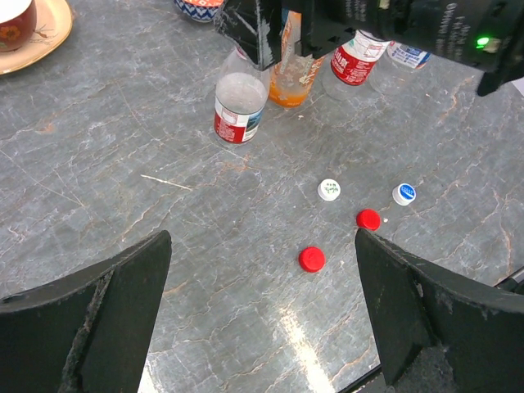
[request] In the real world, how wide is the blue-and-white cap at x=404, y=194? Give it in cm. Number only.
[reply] 3.4
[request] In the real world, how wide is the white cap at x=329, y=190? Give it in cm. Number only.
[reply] 3.2
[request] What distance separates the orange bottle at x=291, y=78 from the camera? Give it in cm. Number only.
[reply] 44.4
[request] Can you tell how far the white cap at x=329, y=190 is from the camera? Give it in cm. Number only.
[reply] 44.9
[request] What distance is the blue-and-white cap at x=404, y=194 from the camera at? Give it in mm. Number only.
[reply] 469
